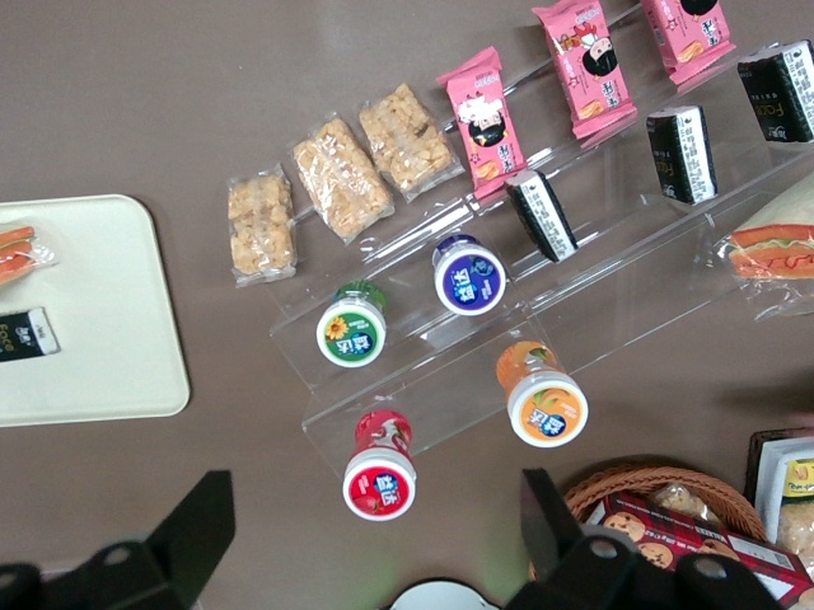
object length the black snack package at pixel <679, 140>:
8 centimeters
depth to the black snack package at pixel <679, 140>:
38 centimeters
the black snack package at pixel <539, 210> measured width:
3 centimeters
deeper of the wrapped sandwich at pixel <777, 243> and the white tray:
the white tray
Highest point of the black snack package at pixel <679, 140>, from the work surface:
14 centimeters
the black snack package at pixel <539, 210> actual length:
8 centimeters
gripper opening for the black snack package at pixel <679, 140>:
4 centimeters
